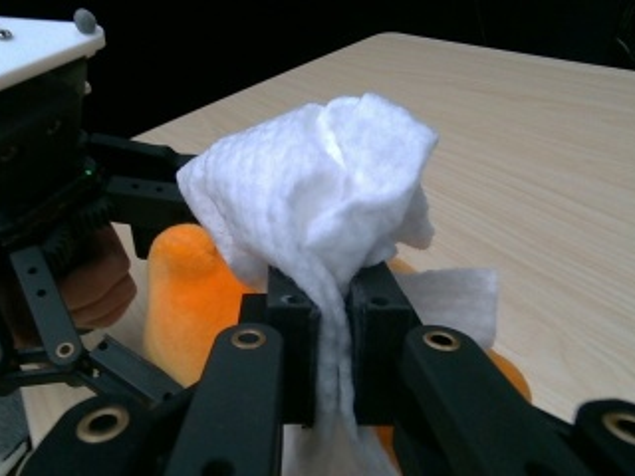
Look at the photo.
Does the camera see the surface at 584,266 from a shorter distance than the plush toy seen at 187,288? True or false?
False
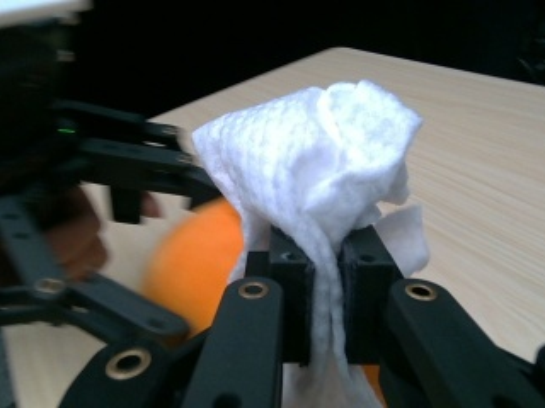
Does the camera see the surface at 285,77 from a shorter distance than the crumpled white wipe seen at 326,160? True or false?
False
